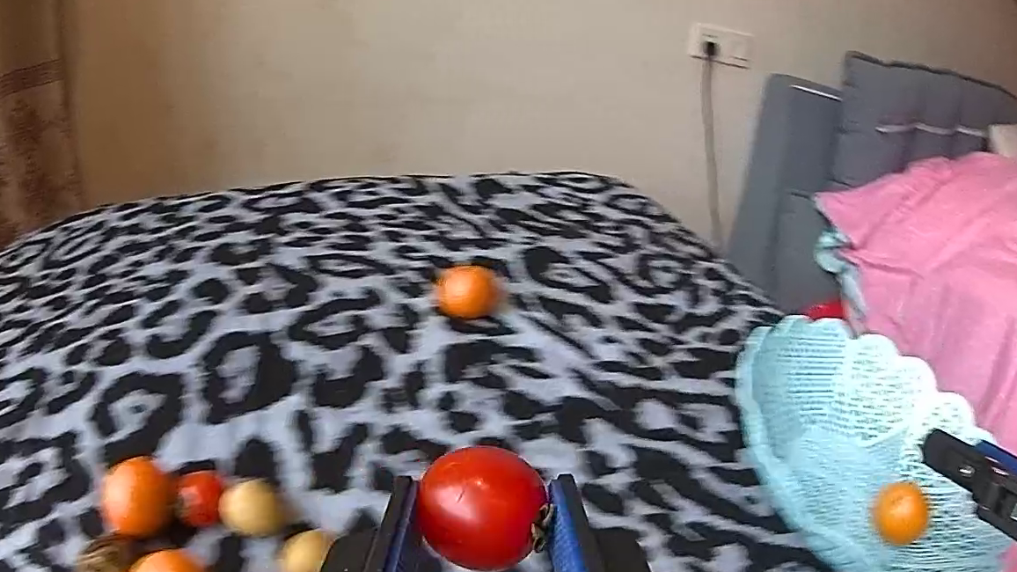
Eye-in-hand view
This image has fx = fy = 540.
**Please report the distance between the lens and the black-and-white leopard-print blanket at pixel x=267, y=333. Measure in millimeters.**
around 334 mm

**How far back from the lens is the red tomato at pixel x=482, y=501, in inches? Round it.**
around 4 in

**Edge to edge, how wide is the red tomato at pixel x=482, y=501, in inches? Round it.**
around 1 in

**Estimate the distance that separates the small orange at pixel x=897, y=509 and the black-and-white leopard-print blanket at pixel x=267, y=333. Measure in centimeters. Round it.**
around 40 cm

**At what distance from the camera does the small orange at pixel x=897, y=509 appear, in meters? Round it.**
around 0.23 m

